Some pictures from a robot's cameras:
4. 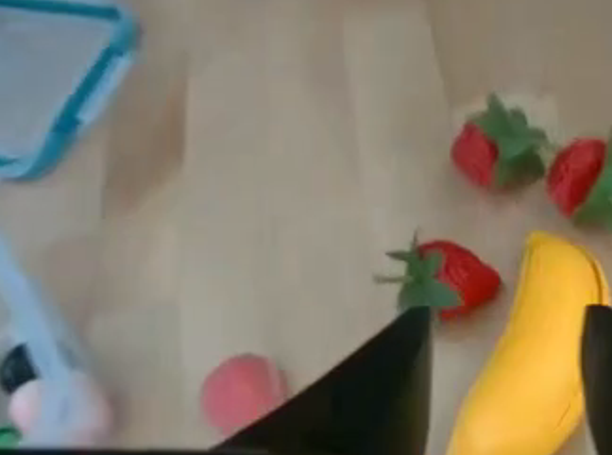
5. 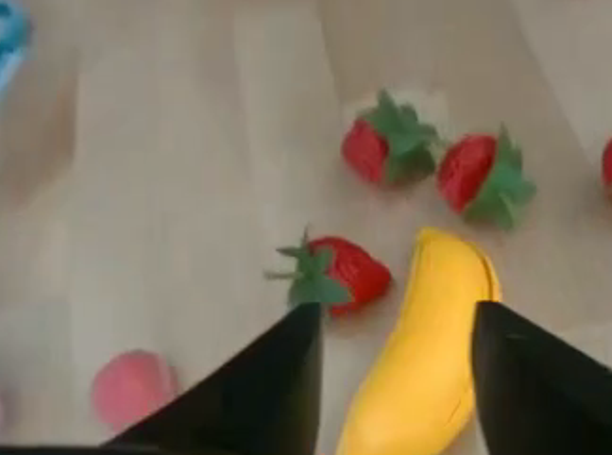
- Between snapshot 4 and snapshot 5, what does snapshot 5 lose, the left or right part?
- Left
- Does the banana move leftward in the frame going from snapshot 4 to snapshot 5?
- Yes
